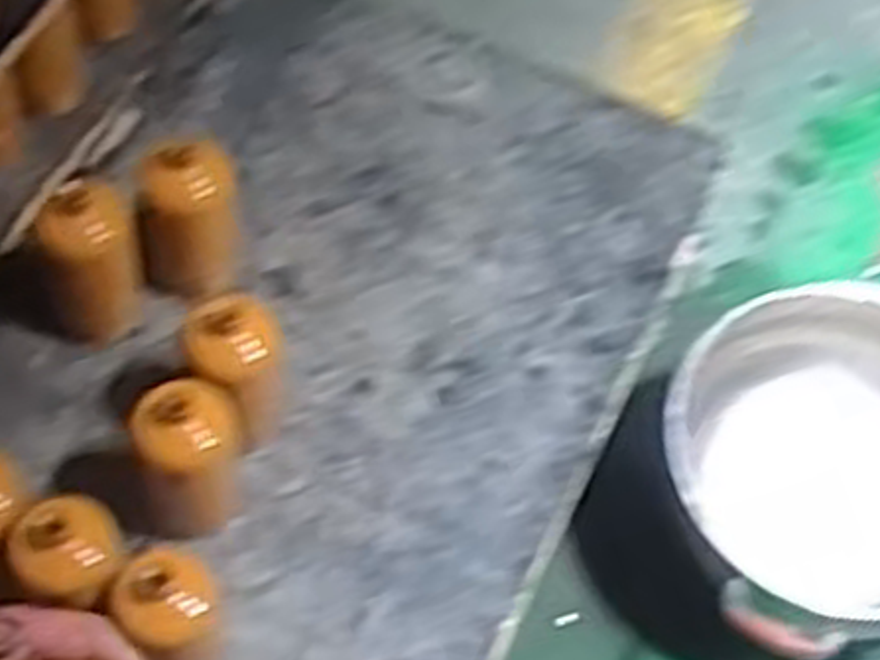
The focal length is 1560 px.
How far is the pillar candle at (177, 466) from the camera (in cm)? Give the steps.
Opposite edges: (185, 378), (185, 537)
Physical size: about 13.8 cm
Apparent size = 537 - 378 = 159 px
Distance = focal length * physical size / apparent size = 1560 * 13.8 / 159 = 135.4 cm
